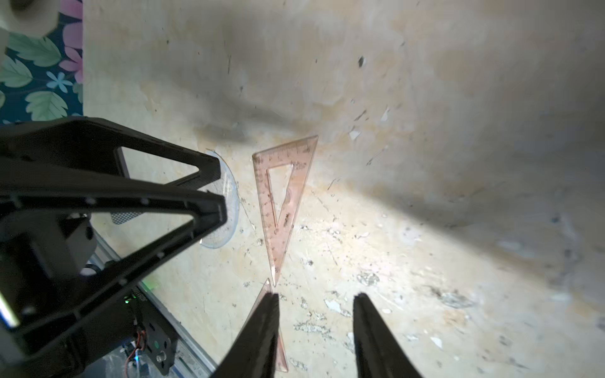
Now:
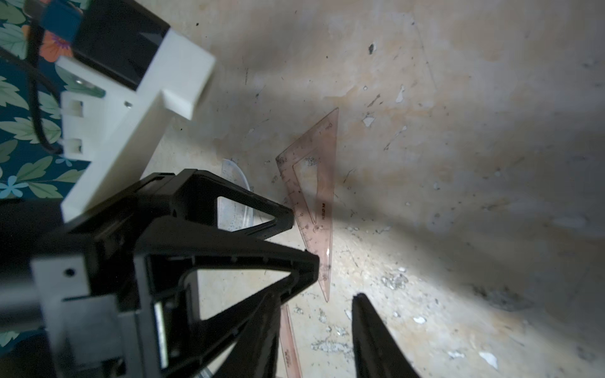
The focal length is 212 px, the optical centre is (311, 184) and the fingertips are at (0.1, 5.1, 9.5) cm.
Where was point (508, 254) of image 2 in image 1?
[461, 265]
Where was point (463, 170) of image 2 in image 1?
[433, 192]
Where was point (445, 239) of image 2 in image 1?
[412, 249]
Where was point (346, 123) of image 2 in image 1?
[332, 133]
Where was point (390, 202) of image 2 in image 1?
[369, 212]
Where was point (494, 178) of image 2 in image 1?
[458, 202]
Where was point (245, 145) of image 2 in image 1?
[229, 138]
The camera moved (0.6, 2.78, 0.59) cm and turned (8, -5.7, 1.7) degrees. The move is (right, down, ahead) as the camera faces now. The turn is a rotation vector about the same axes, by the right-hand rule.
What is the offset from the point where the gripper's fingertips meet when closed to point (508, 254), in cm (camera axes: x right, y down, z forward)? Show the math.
Same point in image 1: (461, 265)
Lens distortion: small
Corrected for the turn = (461, 265) rotated by (-8, 5.7, -1.7) degrees = (511, 304)
Shift in y = 304 - 254 = 50 px
Pixels from centre = 304 - 184 = 120 px
Depth = (focal length × move down - pixels from centre × move ahead) / shift = (212 × 2.78 - 120 × 0.59) / 50 = (589.36 - 70.8) / 50 = 518.56 / 50 = 10.4 cm
Right of the camera = (x - centre x) × depth / focal length = (508 - 311) × 10.4 / 212 = 9.7 cm
Down from the camera = (y - centre y) × depth / focal length = (254 - 184) × 10.4 / 212 = 3.4 cm
Offset = (right, down, depth) - fingertips = (9.7, 3.4, 10.4) - (0.1, 5.1, 9.5) = (9.6, -1.7, 0.9) cm
Between the fingers? no
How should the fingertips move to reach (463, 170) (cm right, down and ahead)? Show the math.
Same point in image 1: (433, 192)
Lens distortion: small
Corrected for the turn = (433, 192) rotated by (-8, 5.7, -1.7) degrees = (466, 219)
Shift in y = 219 - 170 = 49 px
Pixels from centre = 219 - 184 = 35 px
Depth = (focal length × move down - pixels from centre × move ahead) / shift = (212 × 2.78 - 35 × 0.59) / 49 = (589.36 - 20.65) / 49 = 568.71 / 49 = 11.6 cm
Right of the camera = (x - centre x) × depth / focal length = (463 - 311) × 11.6 / 212 = 8.3 cm
Down from the camera = (y - centre y) × depth / focal length = (170 - 184) × 11.6 / 212 = -0.8 cm
Offset = (right, down, depth) - fingertips = (8.3, -0.8, 11.6) - (0.1, 5.1, 9.5) = (8.2, -5.9, 2.1) cm
Between the fingers? no
